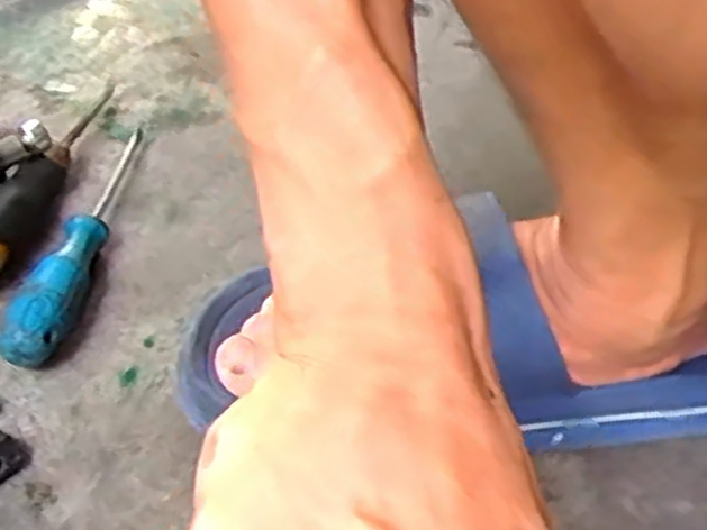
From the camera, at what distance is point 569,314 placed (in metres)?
0.350

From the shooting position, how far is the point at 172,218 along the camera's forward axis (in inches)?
19.33

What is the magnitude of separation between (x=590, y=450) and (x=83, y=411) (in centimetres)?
22.8

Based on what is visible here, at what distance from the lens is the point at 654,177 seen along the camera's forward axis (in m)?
0.296

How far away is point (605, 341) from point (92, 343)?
0.762 feet

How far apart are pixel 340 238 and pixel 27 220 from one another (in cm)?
25.9

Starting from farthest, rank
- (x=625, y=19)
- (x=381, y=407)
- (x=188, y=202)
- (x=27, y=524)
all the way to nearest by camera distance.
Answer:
(x=188, y=202) > (x=27, y=524) > (x=381, y=407) > (x=625, y=19)

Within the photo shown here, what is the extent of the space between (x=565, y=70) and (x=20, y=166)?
0.319 metres

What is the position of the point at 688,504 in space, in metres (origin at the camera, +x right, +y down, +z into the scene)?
(0.144, 0.103, 0.382)

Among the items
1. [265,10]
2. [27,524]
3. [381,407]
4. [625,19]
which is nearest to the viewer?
[625,19]

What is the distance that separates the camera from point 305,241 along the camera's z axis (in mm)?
247

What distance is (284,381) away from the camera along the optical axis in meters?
0.239

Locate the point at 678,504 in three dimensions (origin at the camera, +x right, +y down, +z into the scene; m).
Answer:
(0.139, 0.103, 0.381)

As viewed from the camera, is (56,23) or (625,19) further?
(56,23)

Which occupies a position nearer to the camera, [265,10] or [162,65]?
[265,10]

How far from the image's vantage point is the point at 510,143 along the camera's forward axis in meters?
0.583

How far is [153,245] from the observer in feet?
1.543

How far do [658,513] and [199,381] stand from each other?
203 mm

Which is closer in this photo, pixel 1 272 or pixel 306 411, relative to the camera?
pixel 306 411

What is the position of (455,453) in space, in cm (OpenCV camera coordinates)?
(2.6, 4.7, 22.1)

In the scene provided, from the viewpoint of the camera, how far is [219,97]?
23.24 inches

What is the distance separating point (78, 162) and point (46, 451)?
0.668ft

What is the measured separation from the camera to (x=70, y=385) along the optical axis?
392mm
